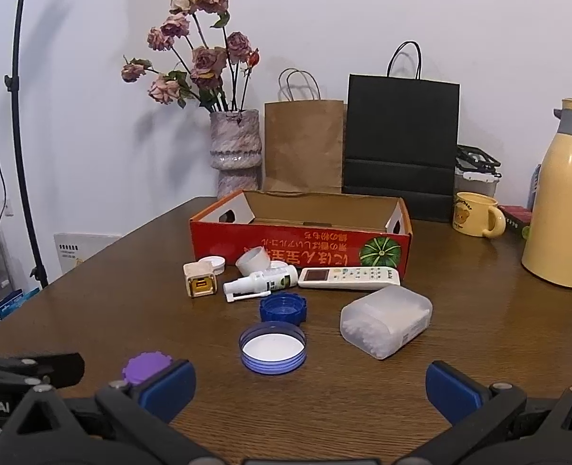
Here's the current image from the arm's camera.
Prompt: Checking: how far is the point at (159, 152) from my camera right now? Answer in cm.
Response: 103.0 cm

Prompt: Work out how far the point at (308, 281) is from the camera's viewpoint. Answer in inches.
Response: 18.0 in

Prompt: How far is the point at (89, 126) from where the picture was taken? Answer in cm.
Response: 106.6 cm

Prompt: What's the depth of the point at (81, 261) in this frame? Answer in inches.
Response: 49.6 in

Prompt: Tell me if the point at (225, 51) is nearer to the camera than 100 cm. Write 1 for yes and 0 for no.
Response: 1

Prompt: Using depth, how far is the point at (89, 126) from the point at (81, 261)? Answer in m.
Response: 0.536 m

